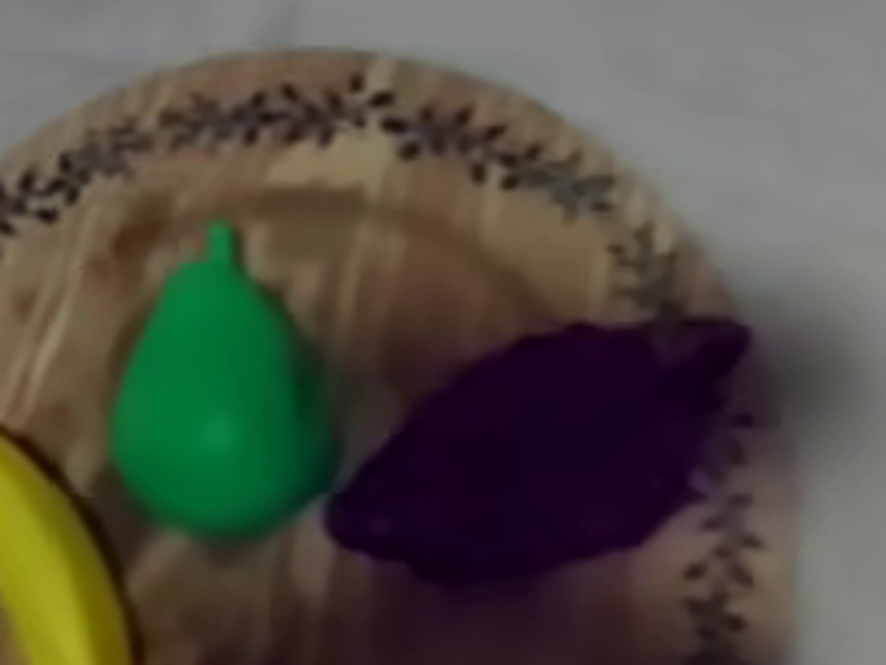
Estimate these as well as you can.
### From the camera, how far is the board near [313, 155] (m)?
About 0.425 m from the camera.

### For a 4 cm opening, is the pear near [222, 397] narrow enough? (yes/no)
no

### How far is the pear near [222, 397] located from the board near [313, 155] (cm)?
Just about 9.5 cm.

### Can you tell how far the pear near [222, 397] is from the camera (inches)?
Close to 14.9 in.

